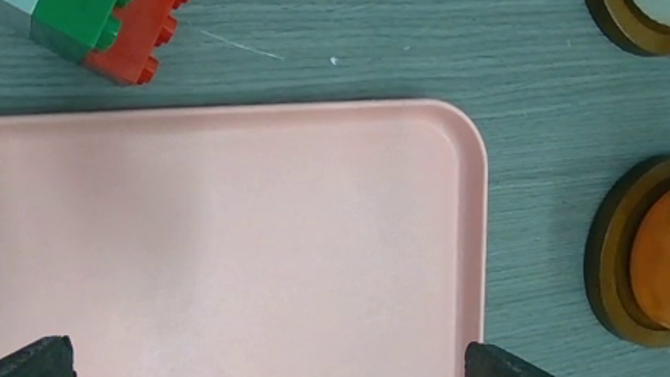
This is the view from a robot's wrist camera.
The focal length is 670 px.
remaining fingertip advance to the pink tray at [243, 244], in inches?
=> 4.5 inches.
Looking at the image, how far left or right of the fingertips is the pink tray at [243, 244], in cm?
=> My estimate is 1.3 centimeters to the left.
